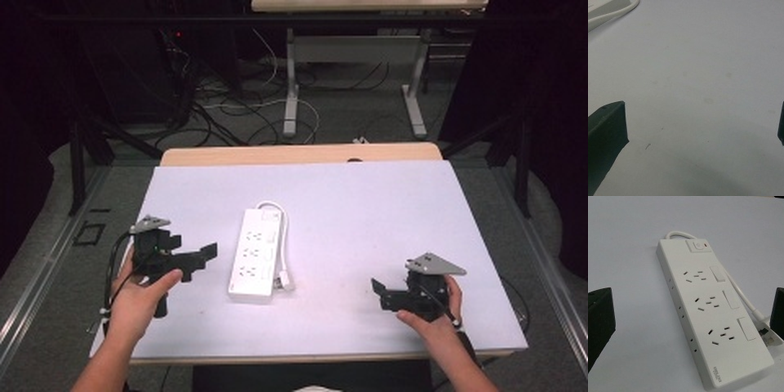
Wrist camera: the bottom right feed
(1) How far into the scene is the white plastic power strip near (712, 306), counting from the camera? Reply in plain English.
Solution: The estimated depth of the white plastic power strip near (712, 306) from the camera is 8.9 inches.
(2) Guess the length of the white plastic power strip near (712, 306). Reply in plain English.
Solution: The maximum extent of the white plastic power strip near (712, 306) is roughly 8.3 inches.
